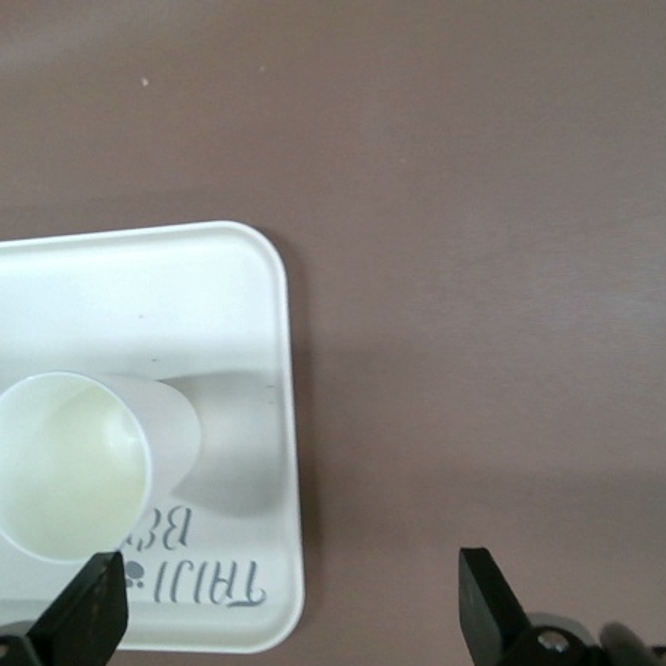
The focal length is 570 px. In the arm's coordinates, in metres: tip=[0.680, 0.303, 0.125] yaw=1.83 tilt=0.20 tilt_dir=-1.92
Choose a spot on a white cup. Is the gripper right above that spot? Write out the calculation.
White cup: at (81, 452)
Where the gripper would land: (346, 467)
Offset right in the image ≈ -0.146 m
Offset up in the image ≈ 0.007 m
Image right, in the arm's axes = (cos(yaw), sin(yaw)) = (cos(1.83), sin(1.83)) = (-0.256, 0.967)
Image up, in the arm's axes = (-sin(yaw), cos(yaw)) = (-0.967, -0.256)
Move = offset right × image right + offset up × image up = -0.146 × (-0.256, 0.967) + 0.007 × (-0.967, -0.256) = (0.031, -0.143) m
Target = tip + move = (0.680, 0.303) + (0.031, -0.143) = (0.711, 0.160) m
Distance to move = √(0.031² + (-0.143)²) = 0.146 m
Lined up (within 0.02 m)? 0.146 ≥ 0.02, so no
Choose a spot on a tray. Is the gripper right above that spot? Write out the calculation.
Tray: at (177, 305)
Where the gripper would land: (346, 467)
Offset right in the image ≈ -0.088 m
Offset up in the image ≈ 0.084 m
Image right, in the arm's axes = (cos(yaw), sin(yaw)) = (cos(1.83), sin(1.83)) = (-0.256, 0.967)
Image up, in the arm's axes = (-sin(yaw), cos(yaw)) = (-0.967, -0.256)
Move = offset right × image right + offset up × image up = -0.088 × (-0.256, 0.967) + 0.084 × (-0.967, -0.256) = (-0.059, -0.107) m
Target = tip + move = (0.680, 0.303) + (-0.059, -0.107) = (0.621, 0.196) m
Distance to move = √((-0.059)² + (-0.107)²) = 0.122 m
Lined up (within 0.02 m)? 0.122 ≥ 0.02, so no
